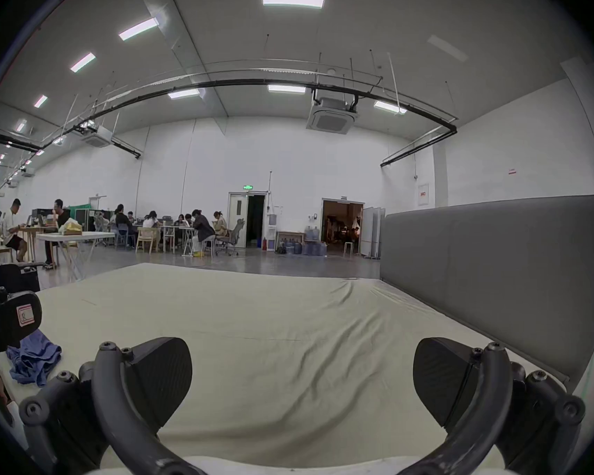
camera to the surface at x=152, y=134 distance pls
A. 655 cm B. 361 cm

A

How far is the surface at x=367, y=223 from me, looking through this camera?
A. 356 cm B. 184 cm C. 689 cm D. 1332 cm

C

which is nearer, the surface at x=344, y=270 or the surface at x=180, y=242
A. the surface at x=344, y=270 B. the surface at x=180, y=242

A

What's the distance from my viewpoint to the surface at x=239, y=265?
A. 435 cm B. 682 cm C. 277 cm

A

